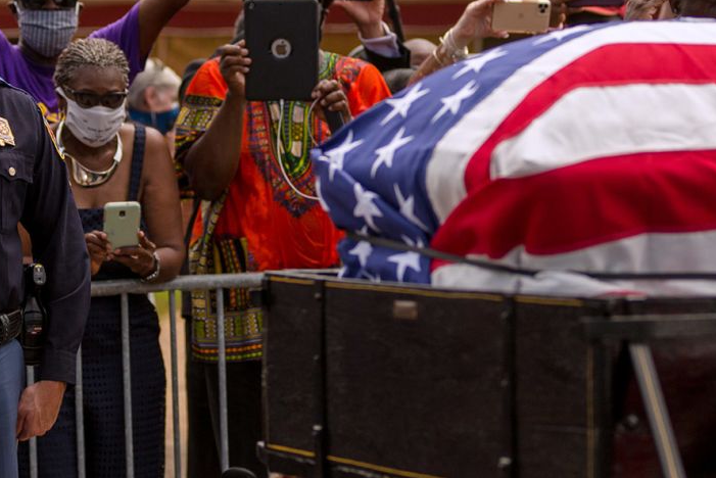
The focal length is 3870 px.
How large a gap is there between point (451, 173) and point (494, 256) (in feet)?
0.72

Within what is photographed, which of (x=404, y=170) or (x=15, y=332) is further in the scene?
(x=15, y=332)

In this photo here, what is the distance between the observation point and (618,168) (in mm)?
7401

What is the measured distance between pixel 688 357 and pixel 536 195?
44cm

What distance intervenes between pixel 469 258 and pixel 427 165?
0.27 meters

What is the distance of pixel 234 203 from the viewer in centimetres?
1351

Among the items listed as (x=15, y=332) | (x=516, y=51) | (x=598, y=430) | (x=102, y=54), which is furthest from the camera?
(x=102, y=54)

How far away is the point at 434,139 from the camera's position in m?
8.02

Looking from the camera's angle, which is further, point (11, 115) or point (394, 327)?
point (11, 115)

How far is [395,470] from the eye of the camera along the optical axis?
8149mm

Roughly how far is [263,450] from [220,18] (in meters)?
34.7

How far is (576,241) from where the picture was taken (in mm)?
7382

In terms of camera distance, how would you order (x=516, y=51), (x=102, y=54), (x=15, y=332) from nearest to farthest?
(x=516, y=51) → (x=15, y=332) → (x=102, y=54)

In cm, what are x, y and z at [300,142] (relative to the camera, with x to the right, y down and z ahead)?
(-20, -33, 1342)

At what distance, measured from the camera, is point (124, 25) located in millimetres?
13378

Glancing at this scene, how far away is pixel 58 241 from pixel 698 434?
342cm

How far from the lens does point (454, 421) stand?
7779mm

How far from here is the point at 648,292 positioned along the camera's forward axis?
7409mm

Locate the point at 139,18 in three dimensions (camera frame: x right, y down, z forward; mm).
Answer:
(-750, -756, 13263)

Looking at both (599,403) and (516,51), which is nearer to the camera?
(599,403)

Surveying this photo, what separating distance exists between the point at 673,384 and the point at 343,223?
5.49ft

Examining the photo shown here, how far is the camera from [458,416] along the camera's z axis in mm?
7751

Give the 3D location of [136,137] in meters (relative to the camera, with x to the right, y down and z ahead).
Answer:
(-0.73, -0.34, 12.81)
